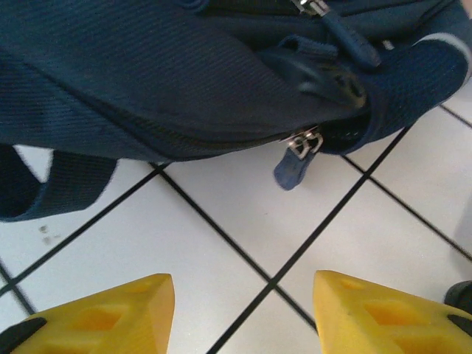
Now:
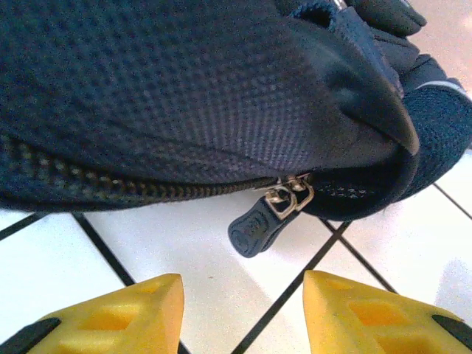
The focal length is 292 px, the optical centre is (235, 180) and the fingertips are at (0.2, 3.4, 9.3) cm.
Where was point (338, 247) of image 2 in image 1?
[369, 185]
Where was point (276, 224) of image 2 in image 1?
[300, 163]
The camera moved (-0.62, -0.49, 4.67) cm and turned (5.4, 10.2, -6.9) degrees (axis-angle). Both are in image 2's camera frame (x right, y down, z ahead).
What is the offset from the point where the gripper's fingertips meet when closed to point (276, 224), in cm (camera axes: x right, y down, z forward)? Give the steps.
Match in image 1: (300, 163)
Lens distortion: small
Without the rotation = (300, 163) rotated by (-5.4, -10.2, 6.9) degrees = (247, 195)
Disparity in x = 247 - 276 = -29 px
Pixels from centre = 247 - 235 = 12 px
Depth = (focal length * move right - pixels from centre * move ahead) / disparity = (292 * (-0.62) - 12 * 4.67) / (-29) = (-181.04 - 56.04) / (-29) = -237.08 / (-29) = 8.2 cm
Right of the camera = (x - centre x) * depth / focal length = (276 - 235) * 8.2 / 292 = 1.2 cm
Down from the camera = (y - centre y) * depth / focal length = (224 - 180) * 8.2 / 292 = 1.2 cm
From the fingertips = (right, down, depth) - fingertips = (1.2, 1.2, 8.2) - (0.2, 3.4, 9.3) = (1.0, -2.2, -1.1) cm
Would closing now pinch that exact spot? no
